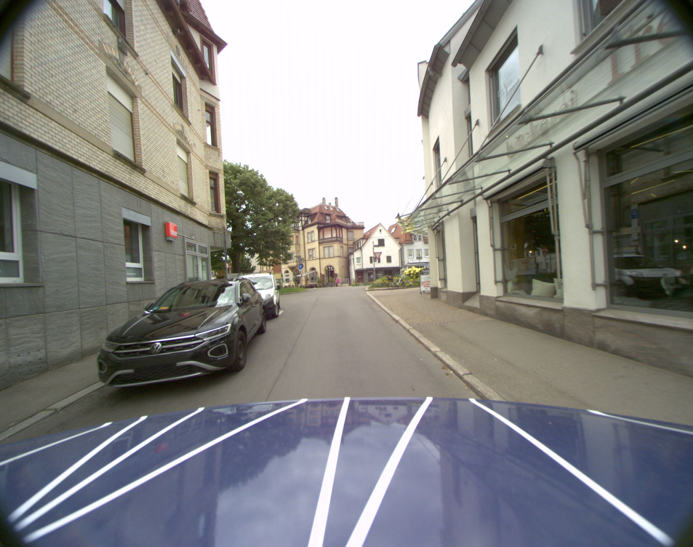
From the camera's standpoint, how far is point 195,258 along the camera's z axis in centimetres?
998

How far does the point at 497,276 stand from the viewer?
604 cm

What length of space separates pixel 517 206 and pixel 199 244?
37.5ft

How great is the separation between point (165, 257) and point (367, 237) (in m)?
36.9

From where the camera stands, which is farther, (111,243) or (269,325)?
(269,325)

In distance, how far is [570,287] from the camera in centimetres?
403

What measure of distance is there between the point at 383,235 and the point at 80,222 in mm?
38190

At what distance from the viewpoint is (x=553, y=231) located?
4.16 m

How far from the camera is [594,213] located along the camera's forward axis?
364 centimetres

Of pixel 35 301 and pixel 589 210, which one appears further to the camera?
pixel 35 301

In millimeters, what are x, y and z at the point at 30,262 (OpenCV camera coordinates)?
(-5398, -232, 4140)

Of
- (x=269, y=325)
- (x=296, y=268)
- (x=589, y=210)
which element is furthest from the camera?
(x=296, y=268)

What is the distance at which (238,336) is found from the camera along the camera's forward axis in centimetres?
420

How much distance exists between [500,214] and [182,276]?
406 inches

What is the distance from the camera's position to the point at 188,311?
533cm

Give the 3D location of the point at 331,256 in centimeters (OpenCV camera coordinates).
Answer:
(-298, -345, 4324)

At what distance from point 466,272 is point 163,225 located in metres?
9.84

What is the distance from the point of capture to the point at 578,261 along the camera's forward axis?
12.6 ft

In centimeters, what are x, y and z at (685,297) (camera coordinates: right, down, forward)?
(451, 29, 325)

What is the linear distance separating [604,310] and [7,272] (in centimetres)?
956

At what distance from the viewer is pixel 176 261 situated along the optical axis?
337 inches

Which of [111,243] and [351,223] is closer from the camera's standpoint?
[111,243]

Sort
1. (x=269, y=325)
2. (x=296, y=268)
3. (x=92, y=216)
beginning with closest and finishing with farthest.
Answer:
(x=92, y=216) → (x=269, y=325) → (x=296, y=268)
